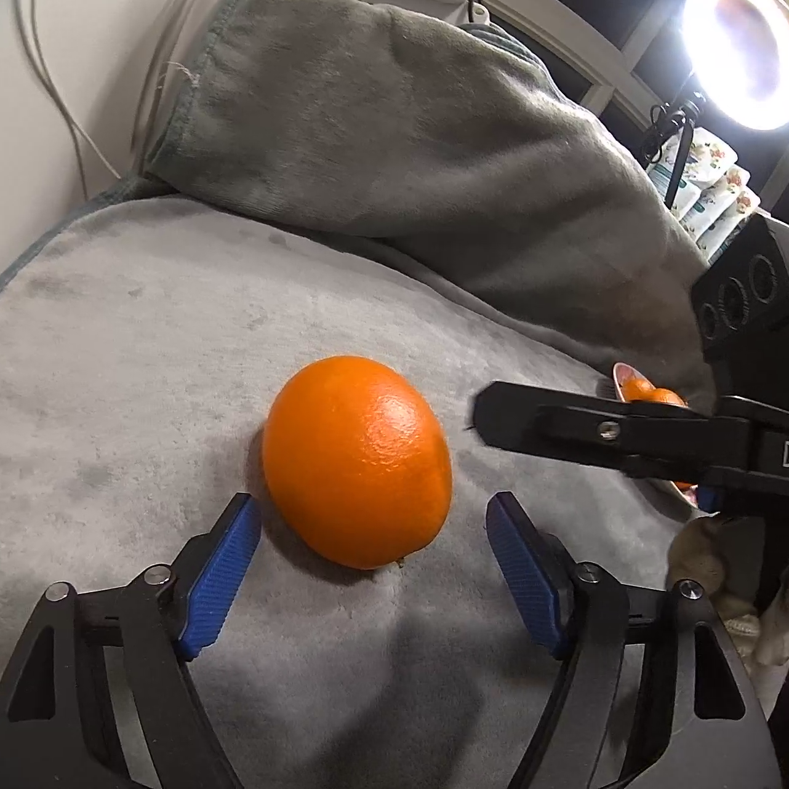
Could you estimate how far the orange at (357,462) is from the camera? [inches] approximately 4.0 inches
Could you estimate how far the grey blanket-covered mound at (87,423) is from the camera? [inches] approximately 4.4 inches
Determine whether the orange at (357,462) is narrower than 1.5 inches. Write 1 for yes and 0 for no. 0
